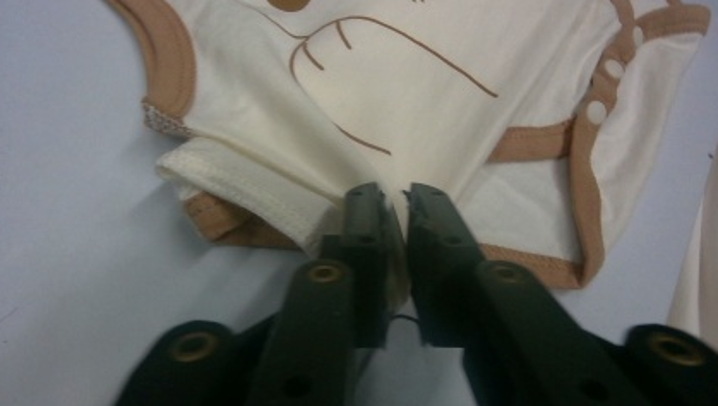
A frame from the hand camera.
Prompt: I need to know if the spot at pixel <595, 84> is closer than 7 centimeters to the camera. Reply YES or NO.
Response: NO.

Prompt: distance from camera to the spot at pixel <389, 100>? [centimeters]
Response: Approx. 13.0 centimeters.

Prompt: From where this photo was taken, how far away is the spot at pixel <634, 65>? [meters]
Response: Approx. 0.159 meters.

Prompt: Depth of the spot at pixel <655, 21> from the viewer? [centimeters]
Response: Approx. 17.1 centimeters.

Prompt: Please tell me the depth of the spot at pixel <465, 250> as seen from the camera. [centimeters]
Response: Approx. 7.4 centimeters.

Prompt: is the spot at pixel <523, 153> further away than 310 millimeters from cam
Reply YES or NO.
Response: NO.

